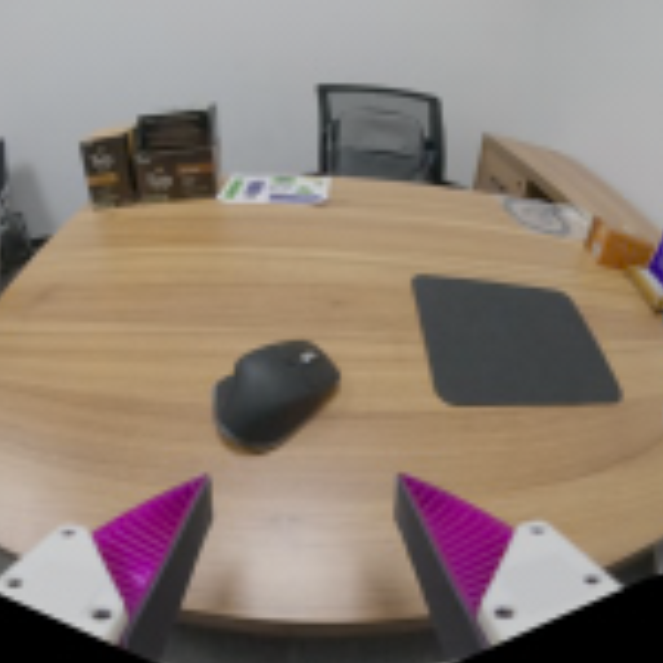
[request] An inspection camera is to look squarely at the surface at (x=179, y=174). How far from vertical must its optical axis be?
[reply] about 89 degrees
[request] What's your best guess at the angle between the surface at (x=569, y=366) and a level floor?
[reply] about 0 degrees
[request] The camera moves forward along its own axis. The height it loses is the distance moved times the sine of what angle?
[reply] about 42 degrees
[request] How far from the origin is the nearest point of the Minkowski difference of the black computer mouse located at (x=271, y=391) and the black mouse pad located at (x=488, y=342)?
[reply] about 9.7 cm
